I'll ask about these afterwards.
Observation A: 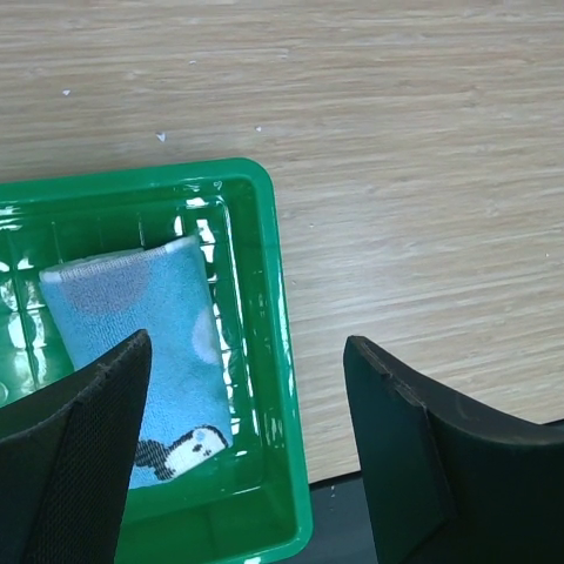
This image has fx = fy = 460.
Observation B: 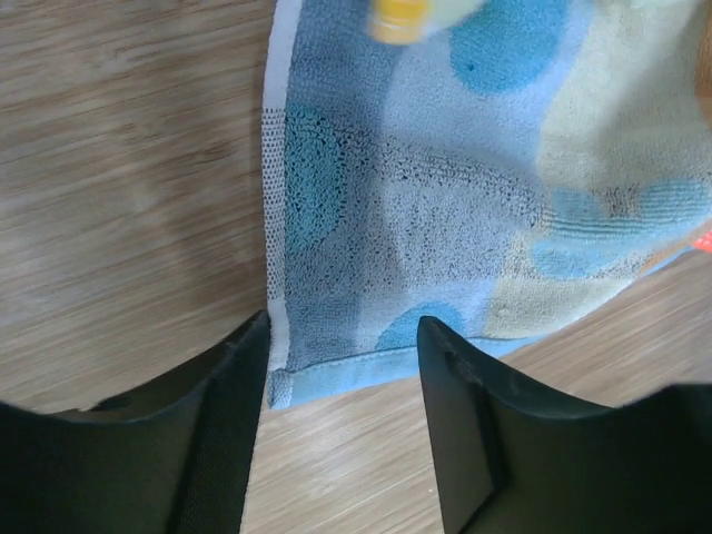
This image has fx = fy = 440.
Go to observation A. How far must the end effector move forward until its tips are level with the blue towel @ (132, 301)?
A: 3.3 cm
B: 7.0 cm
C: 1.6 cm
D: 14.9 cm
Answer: B
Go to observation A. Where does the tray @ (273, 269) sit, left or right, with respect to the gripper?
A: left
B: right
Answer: B
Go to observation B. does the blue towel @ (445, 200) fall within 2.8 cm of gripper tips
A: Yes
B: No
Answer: B
